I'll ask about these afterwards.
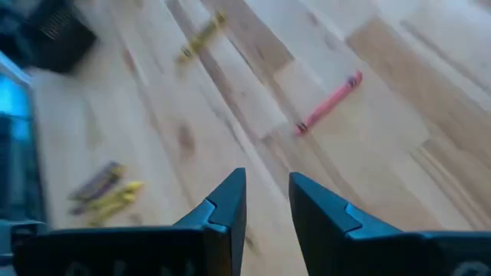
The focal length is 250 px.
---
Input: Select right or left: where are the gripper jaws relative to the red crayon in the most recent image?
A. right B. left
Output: B
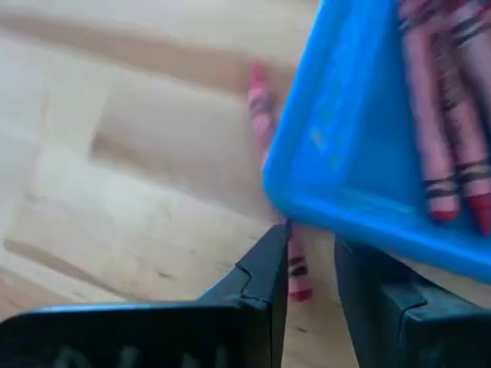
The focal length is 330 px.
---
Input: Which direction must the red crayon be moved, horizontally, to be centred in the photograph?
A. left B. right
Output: A
